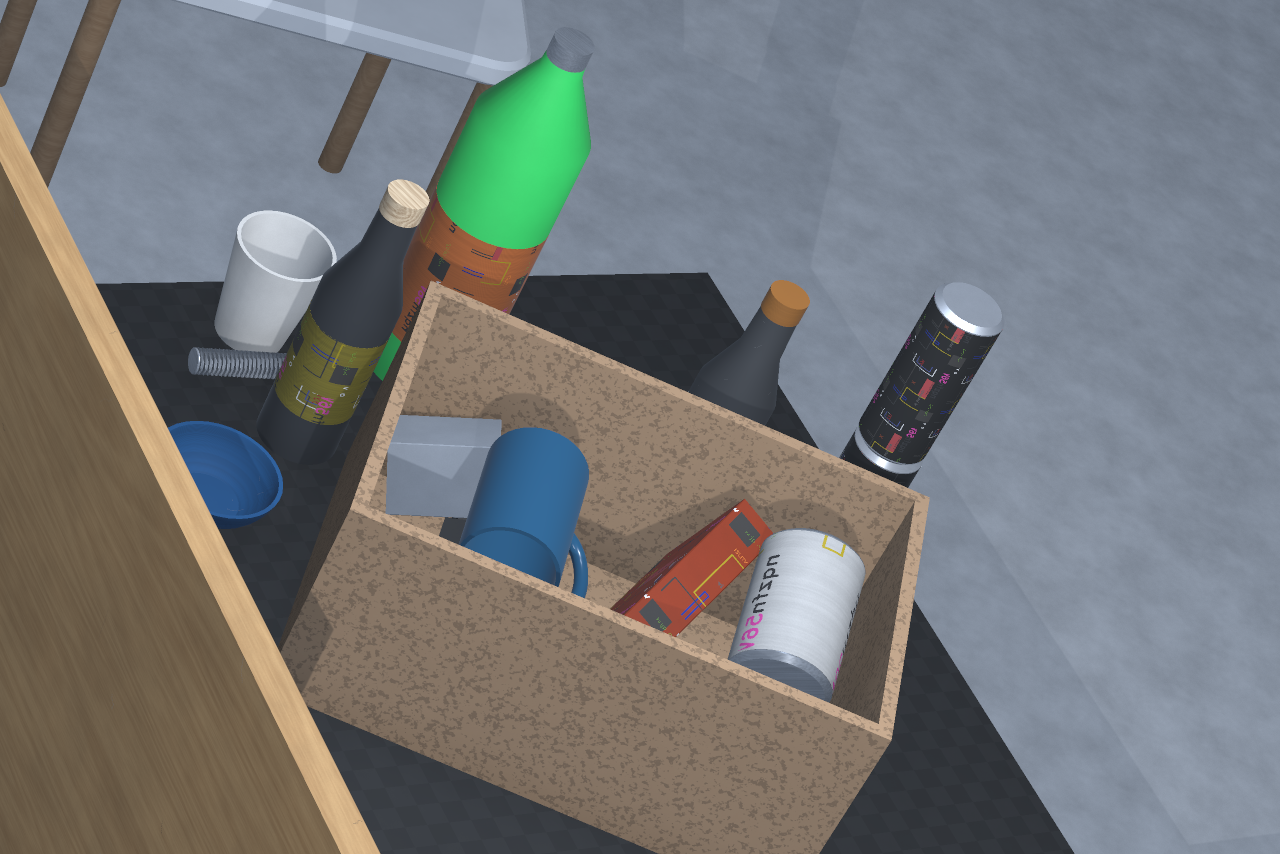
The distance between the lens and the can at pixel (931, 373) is 8.7ft.
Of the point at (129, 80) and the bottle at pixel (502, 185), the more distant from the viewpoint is the point at (129, 80).
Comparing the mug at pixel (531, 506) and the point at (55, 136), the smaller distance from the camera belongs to the mug at pixel (531, 506).
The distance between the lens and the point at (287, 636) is 8.3ft.
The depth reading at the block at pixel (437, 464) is 8.8ft.
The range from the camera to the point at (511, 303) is 9.2ft.
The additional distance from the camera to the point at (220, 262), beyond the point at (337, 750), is 5.0ft.
